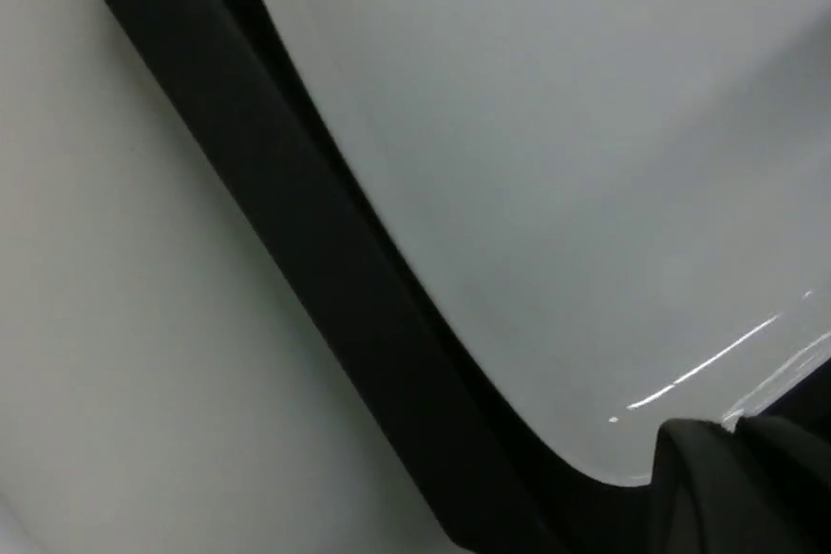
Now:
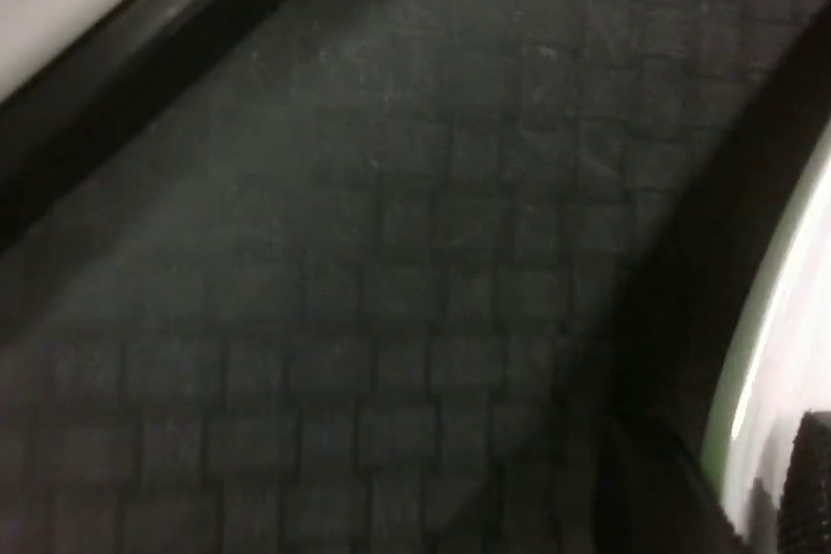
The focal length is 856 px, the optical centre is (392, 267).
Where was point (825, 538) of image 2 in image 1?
on the gripper
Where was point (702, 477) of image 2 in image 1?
on the gripper
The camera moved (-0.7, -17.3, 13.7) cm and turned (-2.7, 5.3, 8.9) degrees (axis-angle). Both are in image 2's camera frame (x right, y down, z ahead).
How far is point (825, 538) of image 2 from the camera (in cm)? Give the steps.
In image 1: it moves with the camera, so can't triangulate
Estimated depth ≈ 10.0 cm
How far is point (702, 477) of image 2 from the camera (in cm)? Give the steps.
In image 1: it moves with the camera, so can't triangulate
Estimated depth ≈ 10.0 cm
